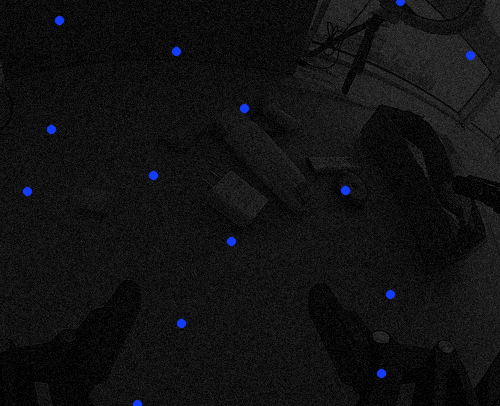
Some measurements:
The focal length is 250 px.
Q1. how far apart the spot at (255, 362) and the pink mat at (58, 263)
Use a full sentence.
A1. The spot at (255, 362) and the pink mat at (58, 263) are 7.4 inches apart.

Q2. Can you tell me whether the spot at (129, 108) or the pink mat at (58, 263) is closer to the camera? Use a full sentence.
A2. Checking the spot at (129, 108) against the pink mat at (58, 263), the one with less depth is the pink mat at (58, 263).

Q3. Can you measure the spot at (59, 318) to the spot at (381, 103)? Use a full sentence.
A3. As the crow flies, the spot at (59, 318) to the spot at (381, 103) is 26.3 inches.

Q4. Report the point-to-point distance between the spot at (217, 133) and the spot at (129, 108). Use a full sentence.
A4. The distance from the spot at (217, 133) to the spot at (129, 108) is 4.6 inches.

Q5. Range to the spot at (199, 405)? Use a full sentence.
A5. Along the camera's viewing axis, the spot at (199, 405) is 5.7 inches out.

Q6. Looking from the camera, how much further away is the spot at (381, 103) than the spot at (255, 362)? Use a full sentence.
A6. The spot at (381, 103) is more remote from the camera than the spot at (255, 362) by 12.8 inches.

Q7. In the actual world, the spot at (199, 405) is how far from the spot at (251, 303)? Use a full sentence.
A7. The estimated distance from the spot at (251, 303) to the spot at (199, 405) is 3.9 inches.

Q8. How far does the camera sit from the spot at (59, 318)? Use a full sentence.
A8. The depth of the spot at (59, 318) is 5.7 inches.

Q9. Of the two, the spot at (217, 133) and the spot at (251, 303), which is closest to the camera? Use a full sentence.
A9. Comparing the spot at (217, 133) with the spot at (251, 303), the nearer to the camera is the spot at (251, 303).

